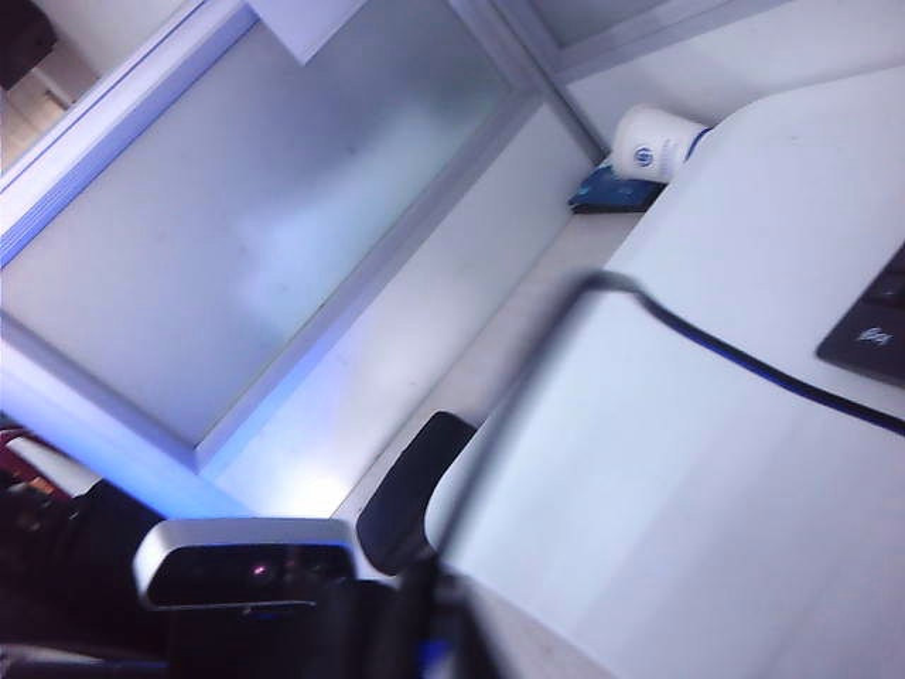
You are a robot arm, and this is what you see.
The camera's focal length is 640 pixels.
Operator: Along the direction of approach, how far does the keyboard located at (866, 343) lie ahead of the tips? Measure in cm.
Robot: That'd be 20.4 cm.
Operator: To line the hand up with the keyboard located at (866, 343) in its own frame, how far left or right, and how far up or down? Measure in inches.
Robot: The gripper should go 7.8 in to the right and 3.2 in down.
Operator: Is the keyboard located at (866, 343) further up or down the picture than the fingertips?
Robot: The keyboard located at (866, 343) is further up in the picture.
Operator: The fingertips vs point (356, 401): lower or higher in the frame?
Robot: The fingertips are lower in the frame.
